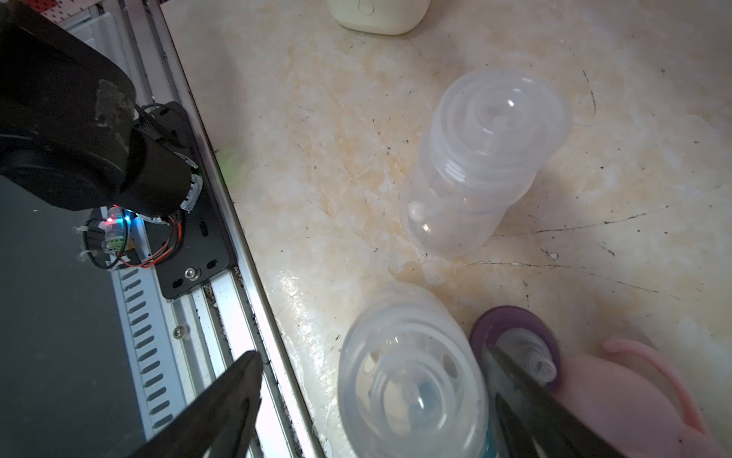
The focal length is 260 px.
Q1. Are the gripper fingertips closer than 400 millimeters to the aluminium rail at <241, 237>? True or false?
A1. True.

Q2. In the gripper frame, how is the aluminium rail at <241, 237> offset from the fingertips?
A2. 128 millimeters left, 36 millimeters down, 159 millimeters forward.

